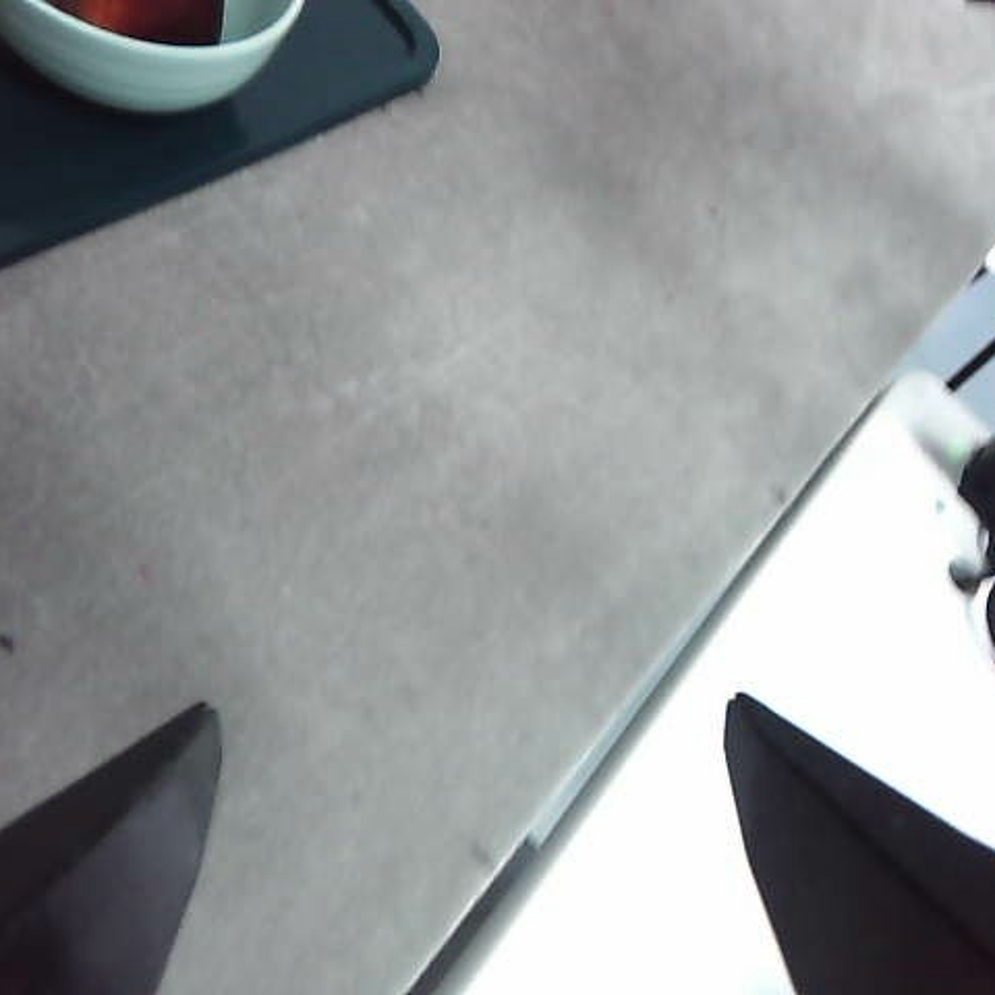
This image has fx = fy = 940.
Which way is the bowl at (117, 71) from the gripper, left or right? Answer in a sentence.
To center on the bowl at (117, 71), the arm must translate left.
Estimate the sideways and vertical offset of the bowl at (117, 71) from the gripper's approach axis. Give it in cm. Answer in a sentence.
To center the bowl at (117, 71) on the tool axis, the gripper moves 11.8 cm left and 9.4 cm up.
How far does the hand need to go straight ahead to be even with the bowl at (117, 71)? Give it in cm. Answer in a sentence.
Depth-wise, along the approach, the bowl at (117, 71) lies in front of the fingers by 23.4 cm.
